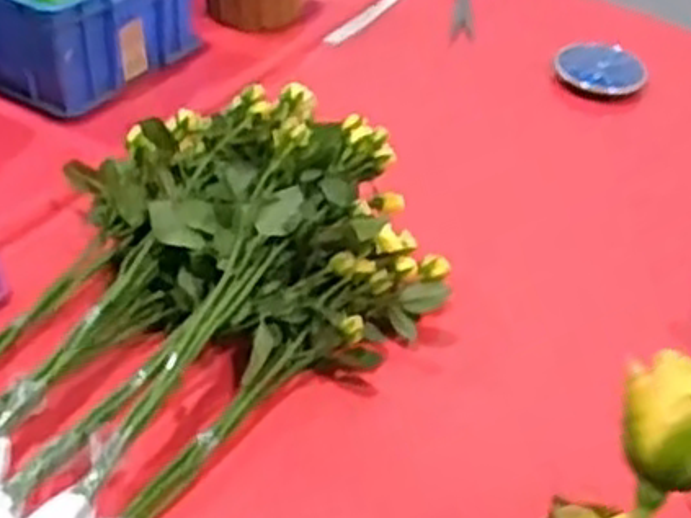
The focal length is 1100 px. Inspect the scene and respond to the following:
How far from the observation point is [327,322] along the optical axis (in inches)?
39.66

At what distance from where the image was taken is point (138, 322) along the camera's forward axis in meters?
1.031

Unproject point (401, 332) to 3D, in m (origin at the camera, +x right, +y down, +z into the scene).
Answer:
(0.054, 0.071, 1.063)

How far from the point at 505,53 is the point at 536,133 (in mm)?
187

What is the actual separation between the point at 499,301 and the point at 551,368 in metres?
0.147

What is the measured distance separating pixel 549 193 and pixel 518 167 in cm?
6.2

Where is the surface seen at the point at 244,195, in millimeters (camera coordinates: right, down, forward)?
(-97, -61, 1081)

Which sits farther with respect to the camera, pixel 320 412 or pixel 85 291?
pixel 85 291

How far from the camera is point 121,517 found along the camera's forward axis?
2.824 ft

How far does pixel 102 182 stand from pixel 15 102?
29.4 centimetres

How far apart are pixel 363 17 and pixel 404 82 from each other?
7.94 inches

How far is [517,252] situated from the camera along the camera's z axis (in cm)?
127.5

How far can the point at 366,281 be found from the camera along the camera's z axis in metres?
1.048

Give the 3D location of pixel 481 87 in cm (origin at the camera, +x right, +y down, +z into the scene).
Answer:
(18.7, -23.6, 151.2)

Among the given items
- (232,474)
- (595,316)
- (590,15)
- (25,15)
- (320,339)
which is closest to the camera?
(232,474)

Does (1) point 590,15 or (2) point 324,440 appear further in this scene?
(1) point 590,15

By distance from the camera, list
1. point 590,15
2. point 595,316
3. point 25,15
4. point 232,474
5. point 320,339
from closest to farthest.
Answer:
point 232,474 → point 320,339 → point 595,316 → point 25,15 → point 590,15

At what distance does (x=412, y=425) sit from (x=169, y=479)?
212mm

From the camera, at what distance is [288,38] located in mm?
1559

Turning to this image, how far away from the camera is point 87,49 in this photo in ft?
4.346

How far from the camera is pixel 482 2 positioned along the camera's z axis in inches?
67.11

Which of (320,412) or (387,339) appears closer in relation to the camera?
(320,412)

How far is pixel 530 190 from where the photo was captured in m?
1.359
